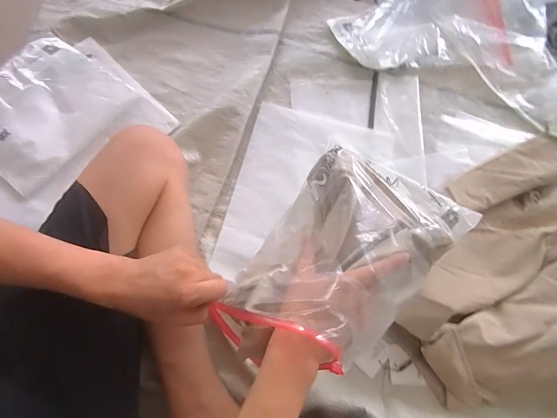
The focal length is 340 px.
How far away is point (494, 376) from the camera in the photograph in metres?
0.556

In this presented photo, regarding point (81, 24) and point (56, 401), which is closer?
point (56, 401)

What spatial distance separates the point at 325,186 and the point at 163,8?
606mm

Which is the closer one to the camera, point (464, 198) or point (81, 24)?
point (464, 198)

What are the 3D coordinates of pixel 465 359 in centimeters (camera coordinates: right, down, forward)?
(30.3, 24.3, 55.6)

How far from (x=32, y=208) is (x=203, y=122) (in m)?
0.353

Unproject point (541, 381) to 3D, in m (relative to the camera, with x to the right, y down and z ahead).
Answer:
(0.424, 0.278, 0.552)

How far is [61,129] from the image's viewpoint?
683 mm

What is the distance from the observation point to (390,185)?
1.689 feet

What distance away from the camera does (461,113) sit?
77.0 centimetres

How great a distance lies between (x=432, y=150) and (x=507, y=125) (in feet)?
0.616

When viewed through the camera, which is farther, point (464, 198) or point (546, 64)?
point (546, 64)

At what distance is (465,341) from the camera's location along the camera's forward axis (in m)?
0.556

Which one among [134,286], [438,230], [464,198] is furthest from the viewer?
[464,198]

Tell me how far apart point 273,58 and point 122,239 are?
1.714 feet

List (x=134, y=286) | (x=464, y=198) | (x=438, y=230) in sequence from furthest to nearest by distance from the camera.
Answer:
(x=464, y=198)
(x=438, y=230)
(x=134, y=286)

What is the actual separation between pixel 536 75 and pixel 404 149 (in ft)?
1.248

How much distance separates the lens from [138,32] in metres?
0.768

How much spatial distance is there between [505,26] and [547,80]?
0.162 m

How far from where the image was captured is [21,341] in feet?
1.460

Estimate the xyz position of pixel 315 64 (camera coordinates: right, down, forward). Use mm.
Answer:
(84, -332, 787)

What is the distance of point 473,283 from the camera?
615 mm

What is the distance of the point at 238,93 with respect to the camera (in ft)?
2.332
